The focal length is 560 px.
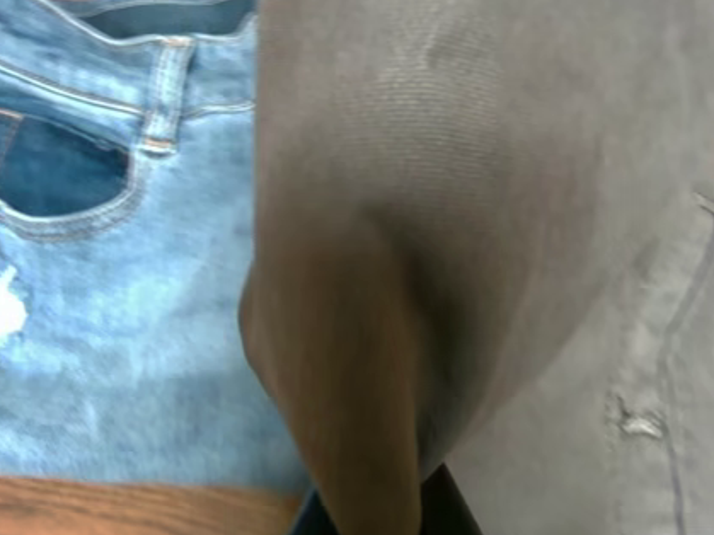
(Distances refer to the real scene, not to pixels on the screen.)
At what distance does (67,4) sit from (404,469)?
0.843 ft

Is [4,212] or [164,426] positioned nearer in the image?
[164,426]

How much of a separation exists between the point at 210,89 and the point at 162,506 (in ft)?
0.579

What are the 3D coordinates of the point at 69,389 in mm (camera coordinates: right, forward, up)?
(-106, 210, -45)

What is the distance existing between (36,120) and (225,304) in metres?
0.123

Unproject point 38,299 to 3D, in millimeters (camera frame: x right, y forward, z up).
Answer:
(-125, 224, -12)

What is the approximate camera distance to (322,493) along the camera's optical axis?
7.2 cm

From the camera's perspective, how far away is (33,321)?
221 millimetres

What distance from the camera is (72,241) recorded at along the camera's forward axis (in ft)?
0.742

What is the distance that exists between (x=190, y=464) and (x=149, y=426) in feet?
0.066

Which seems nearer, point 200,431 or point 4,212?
point 200,431

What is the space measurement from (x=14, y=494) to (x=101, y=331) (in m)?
0.100

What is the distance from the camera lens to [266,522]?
23.4 centimetres

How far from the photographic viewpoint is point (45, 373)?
21.4cm

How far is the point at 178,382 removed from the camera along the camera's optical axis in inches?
7.93

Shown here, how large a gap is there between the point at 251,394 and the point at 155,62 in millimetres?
142

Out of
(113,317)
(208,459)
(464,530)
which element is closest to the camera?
(464,530)

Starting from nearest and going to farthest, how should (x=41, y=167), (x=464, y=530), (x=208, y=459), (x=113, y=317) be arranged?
(x=464, y=530), (x=208, y=459), (x=113, y=317), (x=41, y=167)

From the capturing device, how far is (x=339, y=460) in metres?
0.081

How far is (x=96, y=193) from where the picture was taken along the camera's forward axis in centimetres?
23.1

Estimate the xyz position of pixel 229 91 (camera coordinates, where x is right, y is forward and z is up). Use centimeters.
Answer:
(-5.0, 22.1, 7.0)

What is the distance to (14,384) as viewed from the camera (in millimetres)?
214

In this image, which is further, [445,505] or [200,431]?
[200,431]
